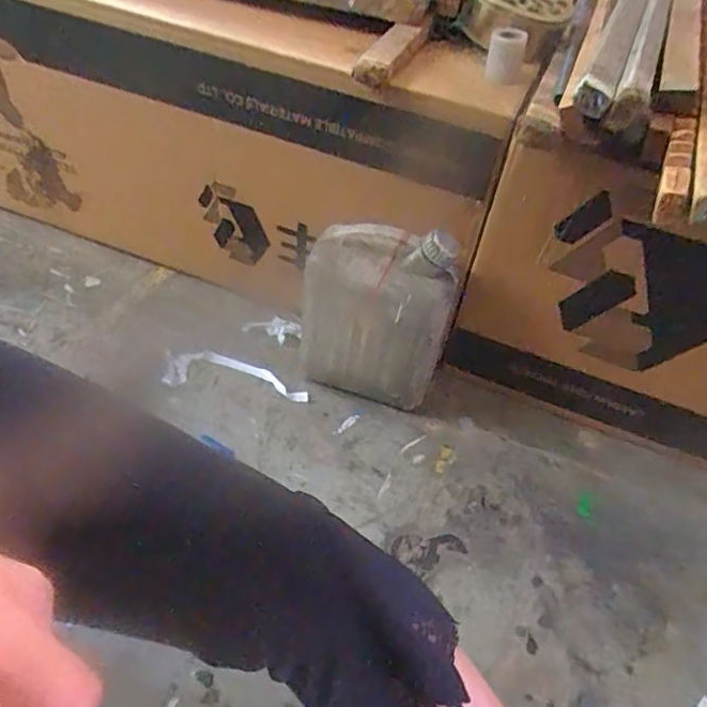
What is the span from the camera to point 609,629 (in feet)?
2.427

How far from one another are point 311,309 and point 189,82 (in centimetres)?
36.3

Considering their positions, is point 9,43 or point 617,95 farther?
point 9,43

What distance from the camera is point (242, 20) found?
2.705 feet

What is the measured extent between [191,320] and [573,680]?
0.786 metres

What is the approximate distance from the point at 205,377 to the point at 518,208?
0.534 meters

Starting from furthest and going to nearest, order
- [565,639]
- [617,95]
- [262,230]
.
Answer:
1. [262,230]
2. [565,639]
3. [617,95]

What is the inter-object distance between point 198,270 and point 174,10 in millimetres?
403

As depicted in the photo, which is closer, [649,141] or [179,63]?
[649,141]

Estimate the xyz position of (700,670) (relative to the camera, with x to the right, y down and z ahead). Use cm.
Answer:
(41.8, 38.2, 71.7)

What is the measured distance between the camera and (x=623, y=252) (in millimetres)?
739

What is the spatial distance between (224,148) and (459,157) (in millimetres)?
339

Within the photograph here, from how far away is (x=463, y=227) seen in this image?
2.685 feet

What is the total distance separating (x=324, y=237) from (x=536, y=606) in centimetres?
56.0

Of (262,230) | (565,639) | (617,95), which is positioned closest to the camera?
(617,95)

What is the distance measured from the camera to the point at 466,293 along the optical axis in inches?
35.10

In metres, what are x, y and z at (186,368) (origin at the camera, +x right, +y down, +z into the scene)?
(-0.268, 0.025, 0.976)

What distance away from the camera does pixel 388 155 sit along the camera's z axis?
31.89 inches

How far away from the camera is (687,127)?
598 mm

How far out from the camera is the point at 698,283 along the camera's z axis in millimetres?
731

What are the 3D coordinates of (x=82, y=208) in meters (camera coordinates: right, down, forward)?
(-0.476, -0.255, 1.081)

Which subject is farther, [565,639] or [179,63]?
[179,63]

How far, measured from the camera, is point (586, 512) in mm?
849
